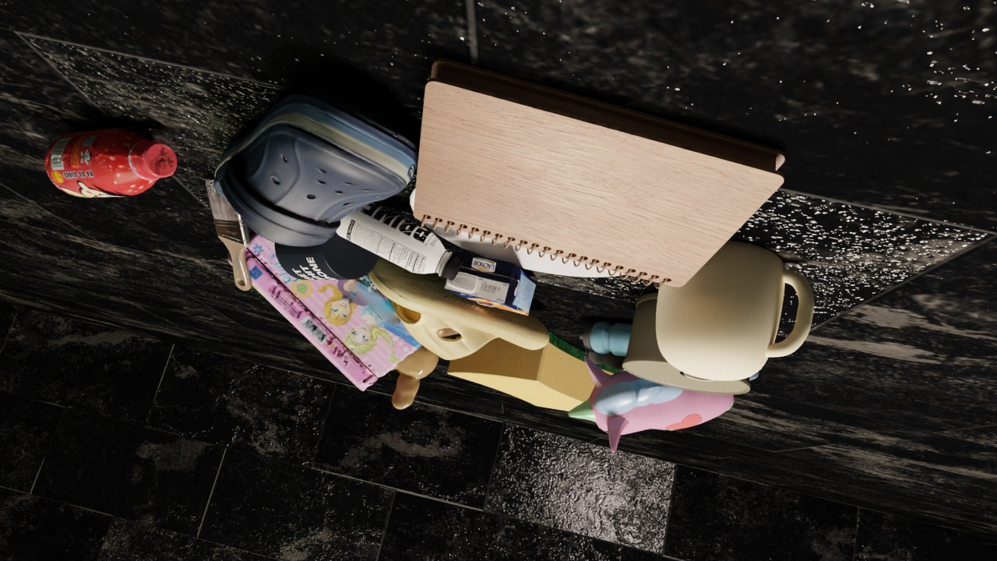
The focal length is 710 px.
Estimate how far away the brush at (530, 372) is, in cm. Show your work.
Opposite edges: (454, 360), (578, 405)
Physical size across the view ≈ 20.9 cm
Apparent size = √((578 - 454)² + (405 - 360)²) = 132 px
Depth = focal length × physical size / apparent size = 710 × 20.9 / 132 = 112.4 cm
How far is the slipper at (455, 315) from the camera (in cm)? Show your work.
Opposite edges: (368, 274), (544, 347)
Physical size across the view ≈ 22.0 cm
Apparent size = √((544 - 368)² + (347 - 274)²) = 191 px
Depth = focal length × physical size / apparent size = 710 × 22.0 / 191 = 81.8 cm
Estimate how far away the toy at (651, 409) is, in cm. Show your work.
Opposite edges: (584, 360), (734, 401)
Physical size across the view ≈ 19.5 cm
Apparent size = √((734 - 584)² + (401 - 360)²) = 156 px
Depth = focal length × physical size / apparent size = 710 × 19.5 / 156 = 88.8 cm
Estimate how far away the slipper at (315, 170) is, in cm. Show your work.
Opposite edges: (249, 228), (377, 125)
Physical size across the view ≈ 12.4 cm
Apparent size = √((377 - 249)² + (228 - 125)²) = 164 px
Depth = focal length × physical size / apparent size = 710 × 12.4 / 164 = 53.7 cm
